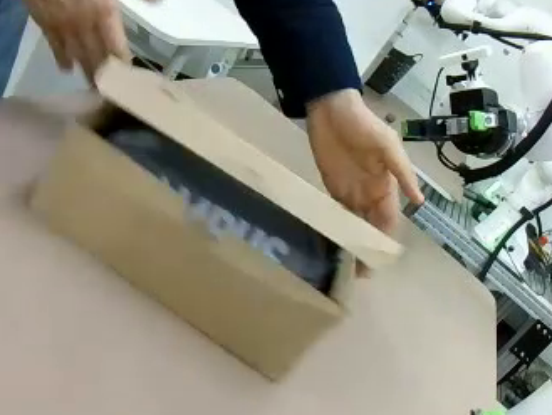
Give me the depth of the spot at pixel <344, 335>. 57.5 centimetres
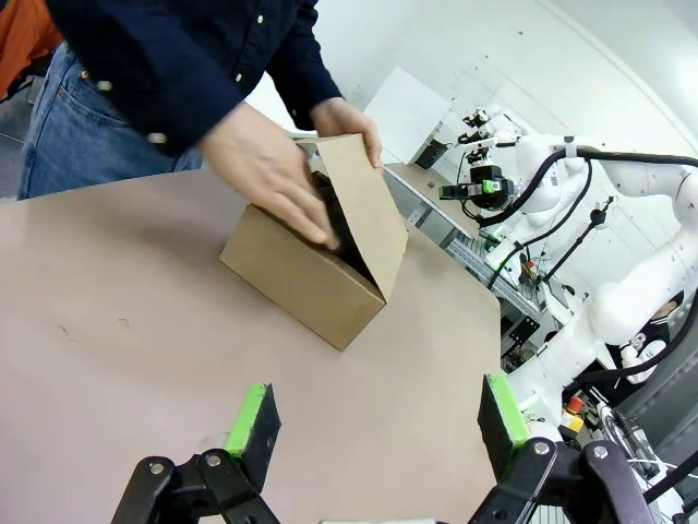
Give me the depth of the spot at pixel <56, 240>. 30.5 centimetres
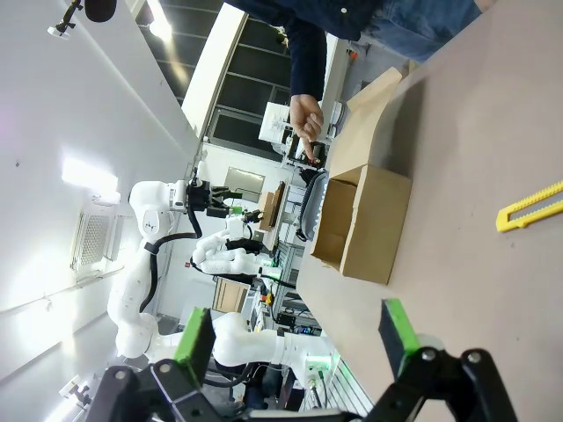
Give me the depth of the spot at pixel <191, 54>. 564.0 centimetres
